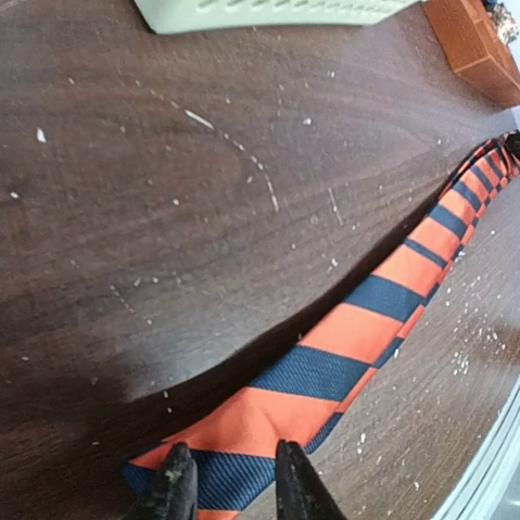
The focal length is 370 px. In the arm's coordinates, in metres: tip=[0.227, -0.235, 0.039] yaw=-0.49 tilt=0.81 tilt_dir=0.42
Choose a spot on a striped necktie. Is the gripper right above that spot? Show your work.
Striped necktie: pixel (301, 397)
Where the gripper would land: (201, 438)
Error right in the image ≈ 0.044 m
Error up in the image ≈ 0.010 m
Image right, in the arm's axes = (cos(yaw), sin(yaw)) = (cos(-0.49), sin(-0.49)) = (0.882, -0.471)
Image up, in the arm's axes = (-sin(yaw), cos(yaw)) = (0.471, 0.882)
Move = error right * image right + error up * image up = 0.044 * (0.882, -0.471) + 0.010 * (0.471, 0.882) = (0.044, -0.012) m
New position = tip + move = (0.227, -0.235) + (0.044, -0.012) = (0.271, -0.247) m
Length of the move = sqrt(0.044^2 + (-0.012)^2) = 0.046 m
Lined up (within 0.02 m)? 0.046 >= 0.02, so no
